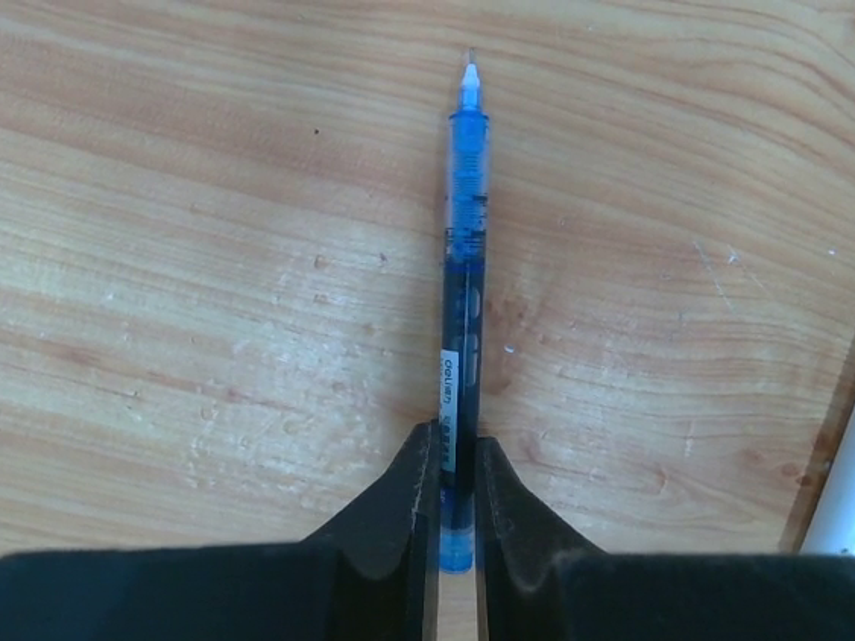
the blue pen seen at (x=468, y=166) range from camera: 131 millimetres
longest extent of the blue pen seen at (x=468, y=166): 126 millimetres
